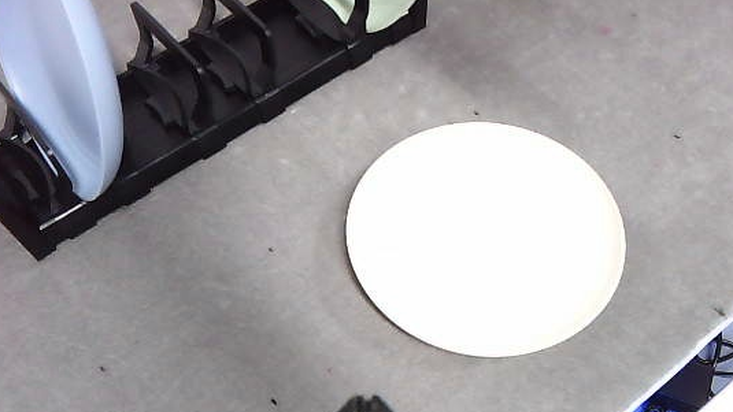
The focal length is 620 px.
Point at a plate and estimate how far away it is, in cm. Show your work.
Position in the image: (487, 236)
Opposite edges: (348, 212), (622, 267)
Apparent span = √((622 - 348)² + (267 - 212)²) = 279 px
Real span ≈ 20.7 cm
Depth = focal length · real span / apparent span = 620 · 20.7 / 279 = 46.0 cm
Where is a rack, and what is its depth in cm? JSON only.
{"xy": [200, 95], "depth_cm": 49.4}
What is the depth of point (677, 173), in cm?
50.1
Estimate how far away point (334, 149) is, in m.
0.53
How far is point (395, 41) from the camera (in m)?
0.58
